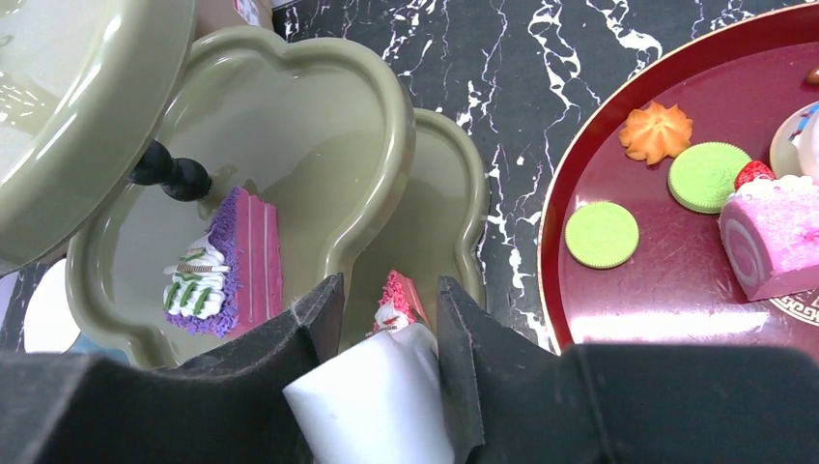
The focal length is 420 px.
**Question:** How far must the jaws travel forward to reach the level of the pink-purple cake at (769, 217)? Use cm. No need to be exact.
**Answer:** 5cm

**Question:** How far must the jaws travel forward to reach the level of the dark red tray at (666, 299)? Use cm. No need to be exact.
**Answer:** 5cm

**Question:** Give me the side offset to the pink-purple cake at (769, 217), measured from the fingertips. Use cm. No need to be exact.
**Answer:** right by 18cm

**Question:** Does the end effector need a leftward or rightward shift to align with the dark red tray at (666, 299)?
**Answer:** right

